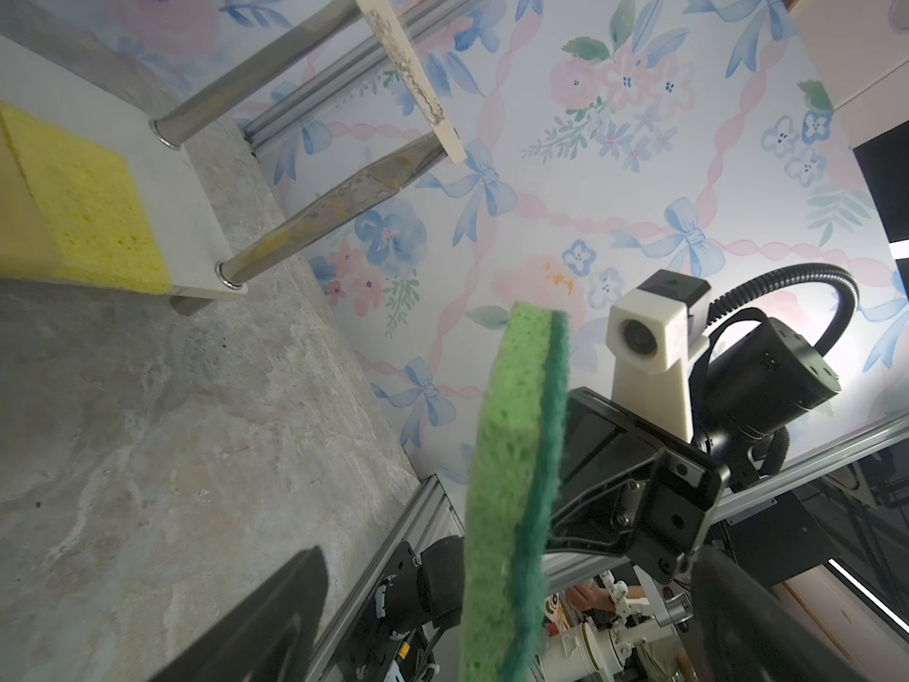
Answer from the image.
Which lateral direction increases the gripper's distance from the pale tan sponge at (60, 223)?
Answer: right
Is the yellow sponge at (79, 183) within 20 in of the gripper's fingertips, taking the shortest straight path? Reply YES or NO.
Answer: YES
